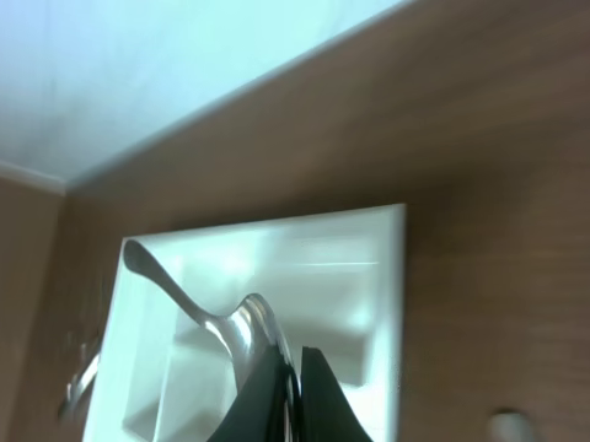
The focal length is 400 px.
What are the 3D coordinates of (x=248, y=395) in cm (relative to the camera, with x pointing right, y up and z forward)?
(-0.8, -3.0, 6.8)

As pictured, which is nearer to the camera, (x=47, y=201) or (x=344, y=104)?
(x=344, y=104)

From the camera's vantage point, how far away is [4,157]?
902 millimetres

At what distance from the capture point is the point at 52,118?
0.677 m

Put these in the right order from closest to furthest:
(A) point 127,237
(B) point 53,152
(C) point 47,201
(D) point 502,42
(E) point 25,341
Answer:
1. (D) point 502,42
2. (A) point 127,237
3. (B) point 53,152
4. (E) point 25,341
5. (C) point 47,201

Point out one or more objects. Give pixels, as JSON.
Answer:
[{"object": "spoon", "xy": [251, 322]}]

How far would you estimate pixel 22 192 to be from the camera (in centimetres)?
94.5

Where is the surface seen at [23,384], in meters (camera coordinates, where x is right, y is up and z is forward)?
(-0.596, -0.361, 0.863)

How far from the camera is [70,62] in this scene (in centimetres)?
51.0

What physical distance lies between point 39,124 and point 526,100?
758 mm

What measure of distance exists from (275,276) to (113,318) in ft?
0.917

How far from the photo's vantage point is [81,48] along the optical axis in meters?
0.481

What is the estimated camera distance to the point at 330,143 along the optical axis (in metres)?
0.384

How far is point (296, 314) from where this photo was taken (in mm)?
356

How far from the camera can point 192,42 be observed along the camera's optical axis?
44.8cm

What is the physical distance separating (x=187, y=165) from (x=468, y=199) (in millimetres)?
411

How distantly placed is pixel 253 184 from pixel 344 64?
16.0 centimetres

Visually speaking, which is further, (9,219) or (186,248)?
(9,219)
